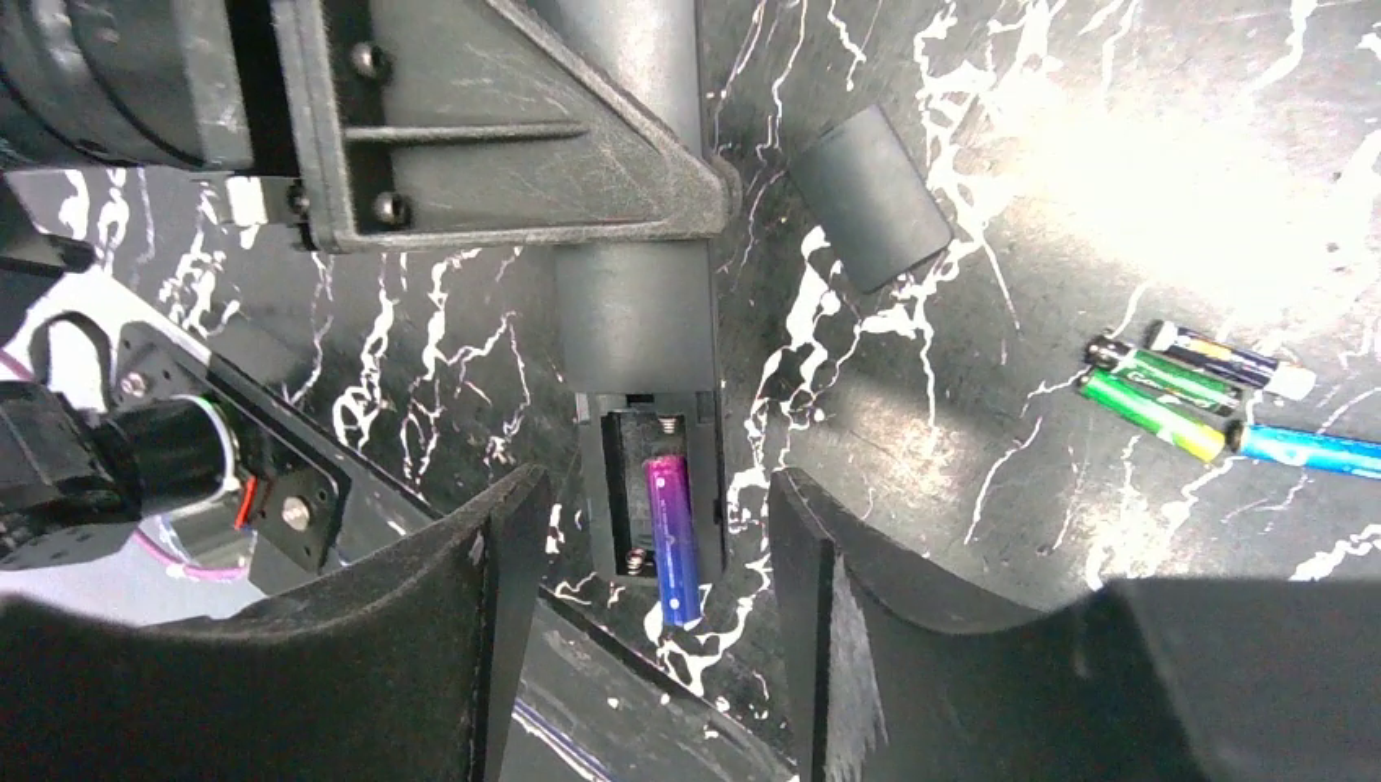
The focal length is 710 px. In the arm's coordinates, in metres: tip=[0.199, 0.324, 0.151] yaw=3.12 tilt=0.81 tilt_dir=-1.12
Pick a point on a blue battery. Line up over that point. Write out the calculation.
Blue battery: at (1302, 448)
Spot straight below the gripper: (712, 448)
Offset right in the image ≈ 0.148 m
Offset up in the image ≈ -0.008 m
Image right, in the arm's axes = (cos(yaw), sin(yaw)) = (cos(3.12), sin(3.12)) = (-1.000, 0.022)
Image up, in the arm's axes = (-sin(yaw), cos(yaw)) = (-0.022, -1.000)
Move = offset right × image right + offset up × image up = 0.148 × (-1.000, 0.022) + (-0.008) × (-0.022, -1.000) = (-0.148, 0.011) m
Goal = tip + move = (0.199, 0.324) + (-0.148, 0.011) = (0.051, 0.335) m
Length of the move = √((-0.148)² + 0.011²) = 0.148 m
Already lined up (within 0.02 m)? 0.148 ≥ 0.02, so no
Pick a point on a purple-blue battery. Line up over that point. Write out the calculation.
Purple-blue battery: at (668, 484)
Spot straight below the gripper: (712, 448)
Offset right in the image ≈ -0.009 m
Offset up in the image ≈ -0.008 m
Image right, in the arm's axes = (cos(yaw), sin(yaw)) = (cos(3.12), sin(3.12)) = (-1.000, 0.022)
Image up, in the arm's axes = (-sin(yaw), cos(yaw)) = (-0.022, -1.000)
Move = offset right × image right + offset up × image up = -0.009 × (-1.000, 0.022) + (-0.008) × (-0.022, -1.000) = (0.009, 0.008) m
Goal = tip + move = (0.199, 0.324) + (0.009, 0.008) = (0.208, 0.332) m
Length of the move = √(0.009² + 0.008²) = 0.012 m
Already lined up (within 0.02 m)? 0.012 < 0.02, so yes
